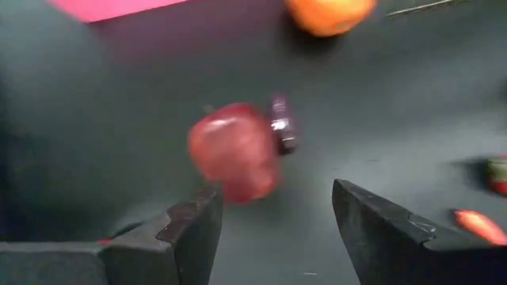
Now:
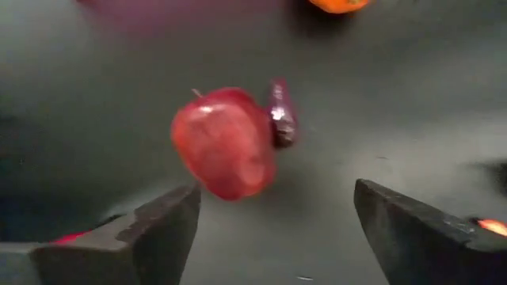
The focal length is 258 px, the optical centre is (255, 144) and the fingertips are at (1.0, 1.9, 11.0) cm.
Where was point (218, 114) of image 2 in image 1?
[230, 125]
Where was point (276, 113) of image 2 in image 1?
[278, 124]
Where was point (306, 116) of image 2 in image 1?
[303, 125]
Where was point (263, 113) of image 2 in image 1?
[268, 124]
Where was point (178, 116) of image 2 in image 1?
[195, 128]
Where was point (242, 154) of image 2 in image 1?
[252, 160]
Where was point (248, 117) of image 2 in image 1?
[256, 128]
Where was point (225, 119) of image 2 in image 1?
[236, 130]
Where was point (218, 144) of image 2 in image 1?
[232, 152]
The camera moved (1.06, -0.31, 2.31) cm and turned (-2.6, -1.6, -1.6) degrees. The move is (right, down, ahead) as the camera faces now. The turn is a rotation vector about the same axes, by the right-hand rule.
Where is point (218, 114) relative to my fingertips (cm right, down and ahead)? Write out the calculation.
Match in image 1: (230, 125)
Lens distortion: small
With the camera's turn undone = (230, 125) rotated by (2.6, 1.6, 1.6) degrees = (238, 113)
Shift in x = 238 − 218 = 20 px
Pixels from centre = 238 − 255 = -17 px
Depth = (focal length × move right − pixels from centre × move ahead) ÷ shift = (258 × 1.06 − (-17) × 2.31) ÷ 20 = (273.48 − (-39.27)) ÷ 20 = 312.75 ÷ 20 = 15.6 cm
Right of the camera = (x − centre x) × depth ÷ focal length = (218 − 255) × 15.6 ÷ 258 = -2.2 cm
Down from the camera = (y − centre y) × depth ÷ focal length = (114 − 144) × 15.6 ÷ 258 = -1.8 cm
From the fingertips = (right, down, depth) − fingertips = (-2.2, -1.8, 15.6) − (1.0, 1.9, 11.0) = (-3.2, -3.7, 4.6) cm
Between the fingers? no
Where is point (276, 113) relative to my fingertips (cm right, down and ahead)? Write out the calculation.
Match in image 1: (278, 124)
Lens distortion: small
With the camera's turn undone = (278, 124) rotated by (2.6, 1.6, 1.6) degrees = (286, 113)
Shift in x = 286 − 276 = 10 px
Pixels from centre = 286 − 255 = 31 px
Depth = (focal length × move right − pixels from centre × move ahead) ÷ shift = (258 × 1.06 − 31 × 2.31) ÷ 10 = (273.48 − 71.61) ÷ 10 = 201.87 ÷ 10 = 20.2 cm
Right of the camera = (x − centre x) × depth ÷ focal length = (276 − 255) × 20.2 ÷ 258 = 1.6 cm
Down from the camera = (y − centre y) × depth ÷ focal length = (113 − 144) × 20.2 ÷ 258 = -2.4 cm
From the fingertips = (right, down, depth) − fingertips = (1.6, -2.4, 20.2) − (1.0, 1.9, 11.0) = (0.6, -4.3, 9.2) cm
Between the fingers? no
